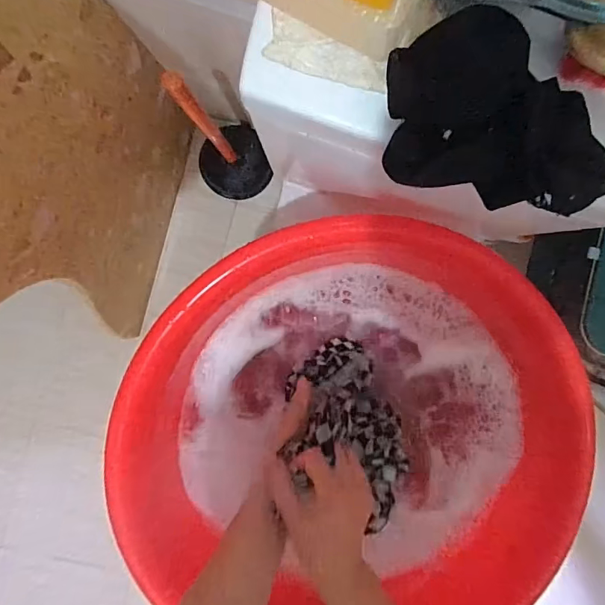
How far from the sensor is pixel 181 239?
1.084 metres

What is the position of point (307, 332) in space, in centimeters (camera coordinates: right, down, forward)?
(1.0, 3.8, 60.2)

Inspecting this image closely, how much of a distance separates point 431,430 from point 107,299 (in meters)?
0.594

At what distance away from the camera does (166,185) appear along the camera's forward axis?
981mm

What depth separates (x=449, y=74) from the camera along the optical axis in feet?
0.981

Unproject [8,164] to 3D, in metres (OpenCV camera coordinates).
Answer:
(-0.305, -0.148, 0.514)

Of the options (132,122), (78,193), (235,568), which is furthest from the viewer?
(132,122)

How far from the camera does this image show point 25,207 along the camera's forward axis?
1.851 ft

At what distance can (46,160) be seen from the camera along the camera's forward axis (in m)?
0.573

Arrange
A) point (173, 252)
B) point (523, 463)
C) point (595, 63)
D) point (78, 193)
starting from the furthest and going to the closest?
point (173, 252)
point (78, 193)
point (523, 463)
point (595, 63)

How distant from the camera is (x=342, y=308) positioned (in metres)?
0.601

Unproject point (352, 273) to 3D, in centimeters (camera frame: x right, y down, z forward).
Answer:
(6.8, -4.0, 59.7)

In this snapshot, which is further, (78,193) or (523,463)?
(78,193)

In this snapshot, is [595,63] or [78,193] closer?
[595,63]

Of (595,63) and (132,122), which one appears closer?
(595,63)

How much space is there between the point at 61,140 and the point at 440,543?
717 mm

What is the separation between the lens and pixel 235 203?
1.056 meters

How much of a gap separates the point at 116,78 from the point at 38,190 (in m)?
0.207

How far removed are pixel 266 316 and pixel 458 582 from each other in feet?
1.431

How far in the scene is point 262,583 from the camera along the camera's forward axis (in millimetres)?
453

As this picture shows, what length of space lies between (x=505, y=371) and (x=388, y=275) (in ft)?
0.644

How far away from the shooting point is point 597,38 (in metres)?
0.278
